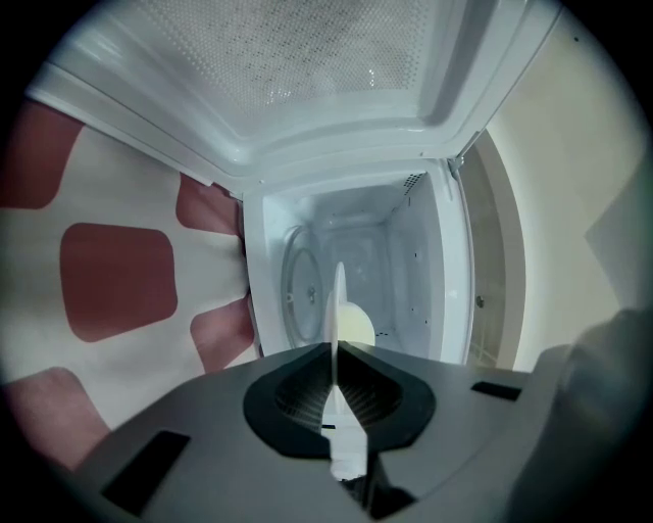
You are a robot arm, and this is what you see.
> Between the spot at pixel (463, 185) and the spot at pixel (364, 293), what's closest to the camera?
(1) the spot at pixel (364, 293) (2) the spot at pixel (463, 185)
2
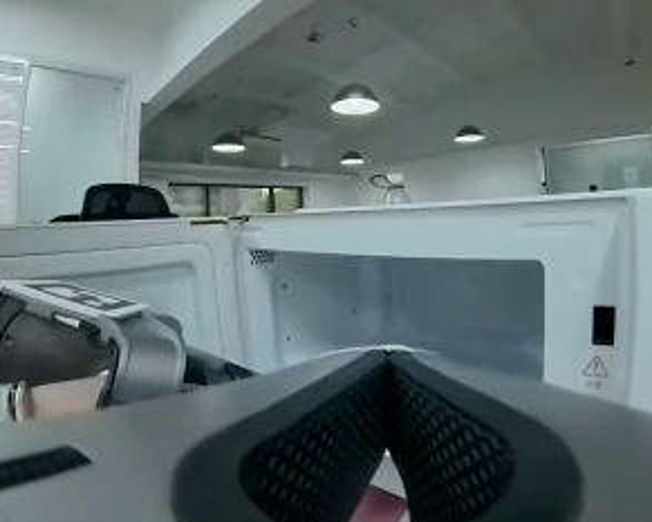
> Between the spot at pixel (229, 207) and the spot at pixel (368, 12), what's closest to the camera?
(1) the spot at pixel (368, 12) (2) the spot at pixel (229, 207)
1
